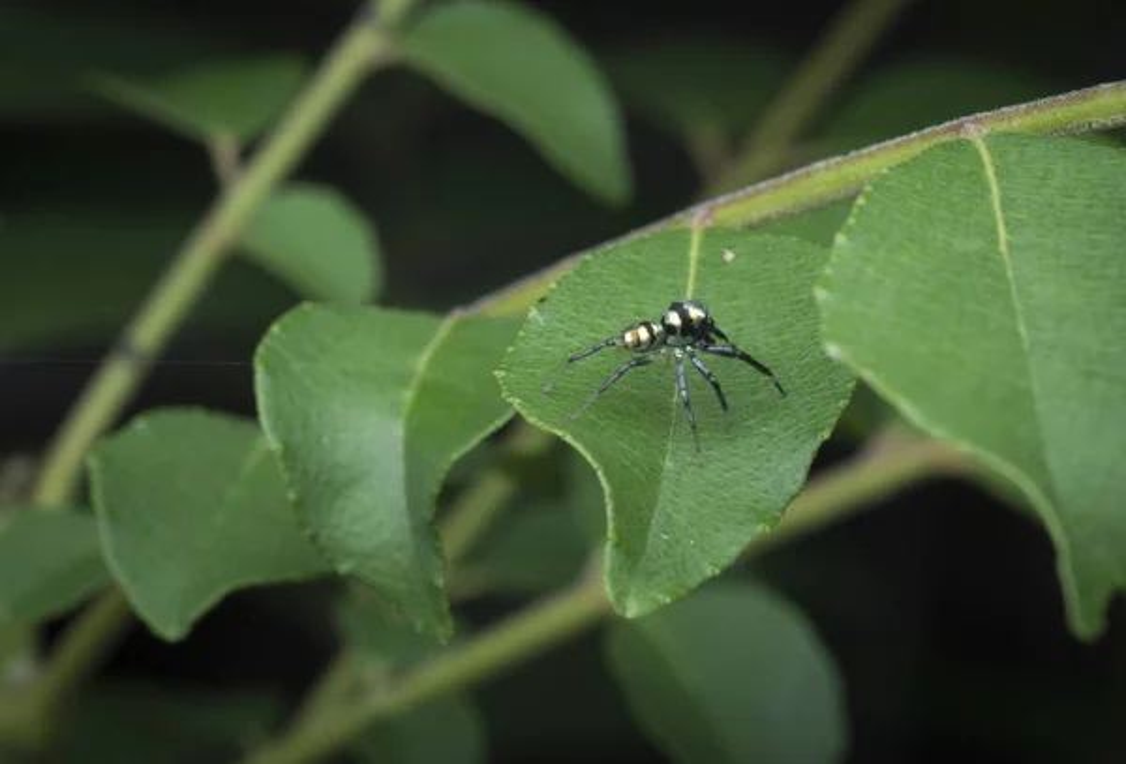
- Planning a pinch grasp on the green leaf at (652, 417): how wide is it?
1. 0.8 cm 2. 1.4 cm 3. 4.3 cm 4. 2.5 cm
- 4
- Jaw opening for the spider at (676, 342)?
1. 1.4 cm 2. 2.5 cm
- 1
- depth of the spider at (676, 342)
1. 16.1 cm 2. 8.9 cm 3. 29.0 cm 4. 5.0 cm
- 1
